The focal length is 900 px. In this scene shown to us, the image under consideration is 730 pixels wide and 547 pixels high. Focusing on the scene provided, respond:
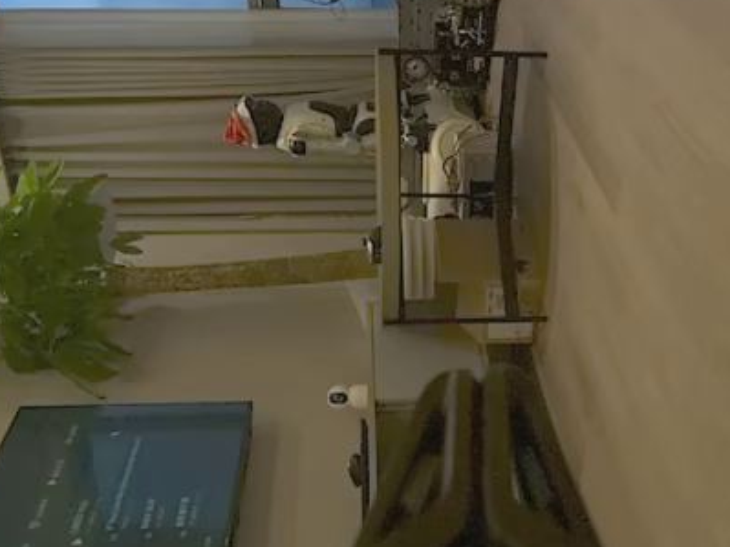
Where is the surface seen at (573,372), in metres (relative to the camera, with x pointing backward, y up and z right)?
(-2.256, -0.251, 0.525)

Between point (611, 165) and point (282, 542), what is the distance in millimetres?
1538

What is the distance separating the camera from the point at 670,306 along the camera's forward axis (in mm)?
1506

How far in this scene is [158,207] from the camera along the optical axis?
14.023ft

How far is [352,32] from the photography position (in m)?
3.906

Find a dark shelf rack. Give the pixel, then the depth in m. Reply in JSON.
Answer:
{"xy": [456, 176], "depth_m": 3.158}

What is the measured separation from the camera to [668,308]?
4.942 ft

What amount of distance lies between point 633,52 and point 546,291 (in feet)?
3.507

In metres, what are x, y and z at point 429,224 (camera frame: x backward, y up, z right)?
(-2.741, 0.144, 0.198)

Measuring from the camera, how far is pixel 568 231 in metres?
2.279

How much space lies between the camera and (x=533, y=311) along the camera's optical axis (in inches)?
103.23

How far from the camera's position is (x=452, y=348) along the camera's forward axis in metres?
2.702

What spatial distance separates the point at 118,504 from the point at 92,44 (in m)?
2.052

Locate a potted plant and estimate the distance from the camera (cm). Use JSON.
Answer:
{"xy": [26, 278], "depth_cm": 363.0}

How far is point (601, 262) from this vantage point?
6.374 feet
